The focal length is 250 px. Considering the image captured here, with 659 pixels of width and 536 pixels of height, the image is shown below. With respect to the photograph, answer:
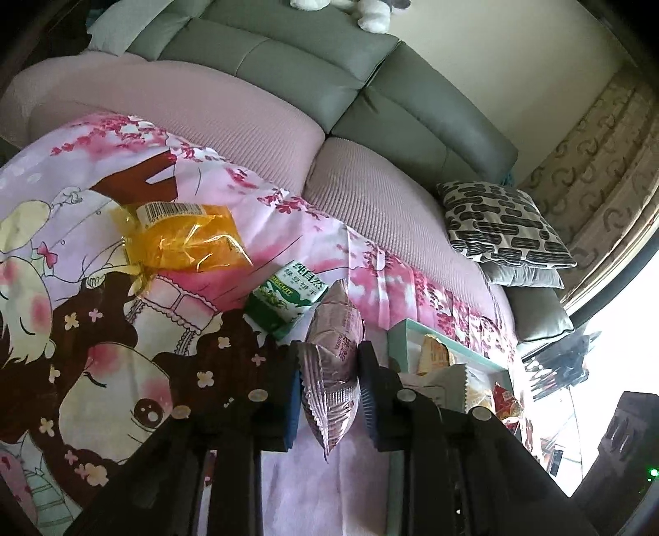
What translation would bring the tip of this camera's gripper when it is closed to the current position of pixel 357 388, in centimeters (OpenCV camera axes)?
(1.3, 1.3, -2.2)

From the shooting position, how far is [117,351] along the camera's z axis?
118 mm

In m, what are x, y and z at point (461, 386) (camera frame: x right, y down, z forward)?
(0.082, 0.063, 0.131)

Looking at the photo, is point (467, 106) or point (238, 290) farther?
point (467, 106)

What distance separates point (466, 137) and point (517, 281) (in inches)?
24.75

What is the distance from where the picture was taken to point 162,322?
0.15 metres

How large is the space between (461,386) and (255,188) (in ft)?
0.95

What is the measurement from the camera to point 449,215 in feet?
2.05

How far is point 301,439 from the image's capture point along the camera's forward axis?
15.7cm

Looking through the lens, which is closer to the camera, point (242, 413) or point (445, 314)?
point (242, 413)

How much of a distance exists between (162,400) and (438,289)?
42.5 cm

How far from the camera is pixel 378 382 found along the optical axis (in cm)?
8.5

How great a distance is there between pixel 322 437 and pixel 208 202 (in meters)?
0.23

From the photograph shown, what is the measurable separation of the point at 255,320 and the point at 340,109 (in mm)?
848

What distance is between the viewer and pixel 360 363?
10.6 cm

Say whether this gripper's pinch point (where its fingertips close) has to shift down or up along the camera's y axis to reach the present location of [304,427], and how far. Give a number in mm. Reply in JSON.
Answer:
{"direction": "down", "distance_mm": 70}

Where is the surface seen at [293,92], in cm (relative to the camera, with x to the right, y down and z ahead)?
(-11.5, -63.3, 66.0)

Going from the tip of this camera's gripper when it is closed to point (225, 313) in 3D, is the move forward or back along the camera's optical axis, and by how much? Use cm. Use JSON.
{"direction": "forward", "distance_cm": 5.2}

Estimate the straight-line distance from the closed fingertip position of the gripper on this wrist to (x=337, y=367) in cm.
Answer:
2.7

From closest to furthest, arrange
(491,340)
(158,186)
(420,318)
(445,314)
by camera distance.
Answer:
(158,186), (420,318), (445,314), (491,340)

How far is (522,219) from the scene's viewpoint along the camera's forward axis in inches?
20.98

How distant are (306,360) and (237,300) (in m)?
0.12

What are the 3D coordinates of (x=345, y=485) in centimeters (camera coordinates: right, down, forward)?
(1.3, 15.4, 14.9)

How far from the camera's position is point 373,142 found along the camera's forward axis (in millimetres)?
778

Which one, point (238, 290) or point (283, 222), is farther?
point (283, 222)

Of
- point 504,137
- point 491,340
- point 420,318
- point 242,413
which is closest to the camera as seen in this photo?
point 242,413

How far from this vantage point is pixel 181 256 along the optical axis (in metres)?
0.16
